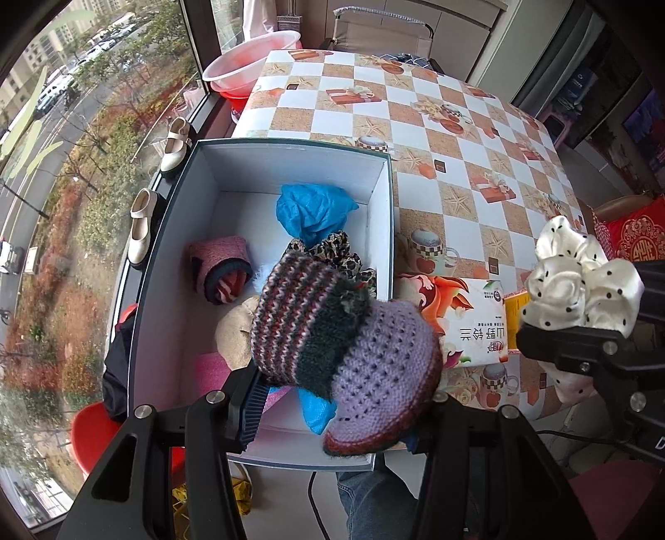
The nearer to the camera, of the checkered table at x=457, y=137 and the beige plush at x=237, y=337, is the beige plush.
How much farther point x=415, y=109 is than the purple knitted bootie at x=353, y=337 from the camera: 30.9 cm.
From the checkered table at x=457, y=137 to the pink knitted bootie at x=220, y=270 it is 45.5 cm.
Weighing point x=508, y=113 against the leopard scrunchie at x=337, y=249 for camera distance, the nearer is the leopard scrunchie at x=337, y=249.
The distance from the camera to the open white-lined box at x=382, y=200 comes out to 23.8 cm.
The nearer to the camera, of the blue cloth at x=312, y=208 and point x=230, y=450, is point x=230, y=450.
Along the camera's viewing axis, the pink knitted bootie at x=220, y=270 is 23.5 cm out.
